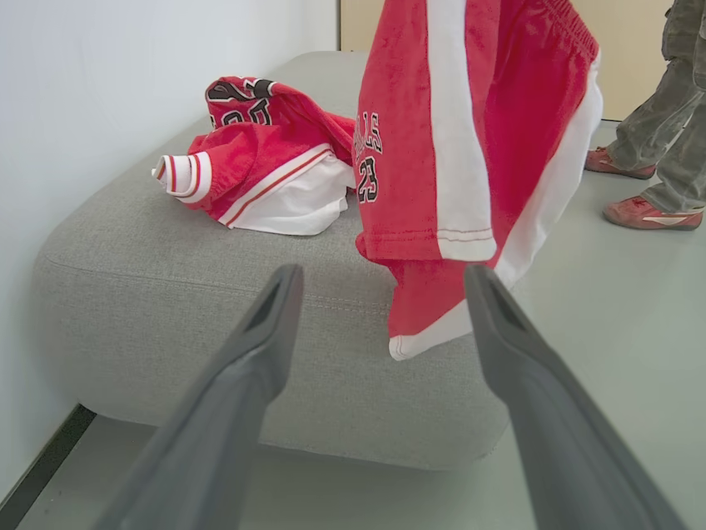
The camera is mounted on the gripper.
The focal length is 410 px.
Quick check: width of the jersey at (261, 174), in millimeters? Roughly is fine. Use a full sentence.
The physical width of the jersey at (261, 174) comes out to 157 mm.

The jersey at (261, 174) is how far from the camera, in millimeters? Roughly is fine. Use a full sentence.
The z-distance from the camera to the jersey at (261, 174) is 396 mm.

